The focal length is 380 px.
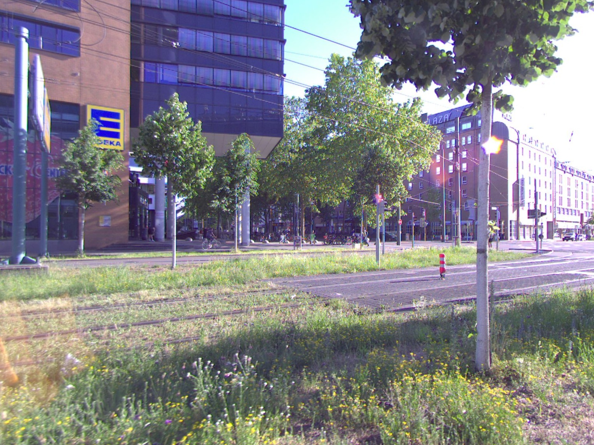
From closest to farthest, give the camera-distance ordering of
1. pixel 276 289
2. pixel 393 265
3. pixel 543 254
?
pixel 276 289 < pixel 393 265 < pixel 543 254

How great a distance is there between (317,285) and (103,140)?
25.1m

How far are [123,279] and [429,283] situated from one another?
9.02m

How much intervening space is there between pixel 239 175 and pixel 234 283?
59.3 ft

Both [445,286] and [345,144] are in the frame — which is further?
[345,144]

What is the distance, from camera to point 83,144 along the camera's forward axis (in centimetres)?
2251

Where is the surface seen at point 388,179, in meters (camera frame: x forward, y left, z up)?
(19.97, -4.84, 2.16)

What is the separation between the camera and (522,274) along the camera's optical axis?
1299cm

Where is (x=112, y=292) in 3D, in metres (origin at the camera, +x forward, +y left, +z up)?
(9.60, 4.48, -1.63)

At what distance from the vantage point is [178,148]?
1369 cm

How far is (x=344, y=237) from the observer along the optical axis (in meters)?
42.8

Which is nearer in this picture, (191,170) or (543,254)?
(191,170)

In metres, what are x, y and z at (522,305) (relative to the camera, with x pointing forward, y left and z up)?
(6.95, -4.18, -1.48)

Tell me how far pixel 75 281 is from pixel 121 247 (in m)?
20.0

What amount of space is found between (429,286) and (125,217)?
2609 cm

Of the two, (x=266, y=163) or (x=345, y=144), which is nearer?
(x=345, y=144)

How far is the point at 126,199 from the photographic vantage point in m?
30.4

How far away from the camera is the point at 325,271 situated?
560 inches

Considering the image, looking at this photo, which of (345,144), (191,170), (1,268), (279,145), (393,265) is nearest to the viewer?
(1,268)

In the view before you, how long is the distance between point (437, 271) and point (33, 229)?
27.4 metres

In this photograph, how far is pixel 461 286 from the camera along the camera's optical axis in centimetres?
1036

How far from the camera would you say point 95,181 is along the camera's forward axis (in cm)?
2306

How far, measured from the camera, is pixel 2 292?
959 centimetres
